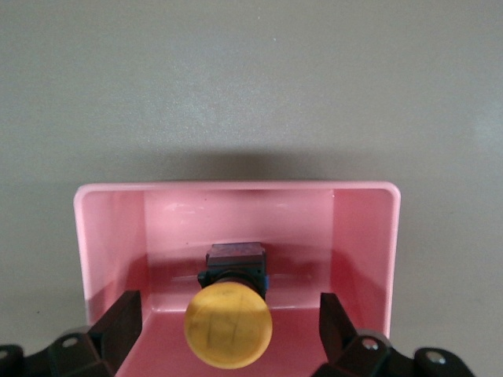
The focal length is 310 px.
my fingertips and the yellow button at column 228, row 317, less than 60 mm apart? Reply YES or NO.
YES
